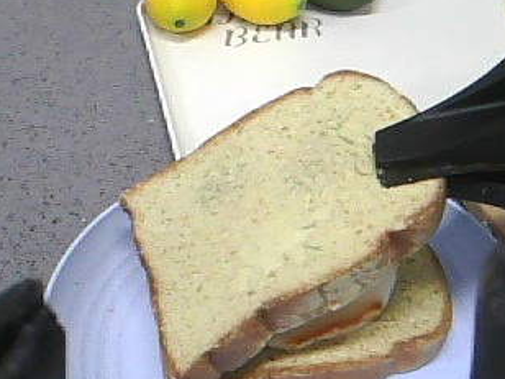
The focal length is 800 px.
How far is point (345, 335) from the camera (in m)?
0.359
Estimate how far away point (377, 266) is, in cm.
33.2
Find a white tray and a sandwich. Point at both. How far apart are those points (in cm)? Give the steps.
White tray: at (435, 28), depth ≈ 64.0 cm
Sandwich: at (274, 242), depth ≈ 34.4 cm
Offset across the image ≈ 18.8 cm
Depth offset = 64.0 − 34.4 = 29.6 cm
Total distance = √(offset across the image² + depth offset²) = √(18.8² + 29.6²) = 35.1 cm
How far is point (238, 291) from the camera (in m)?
0.335
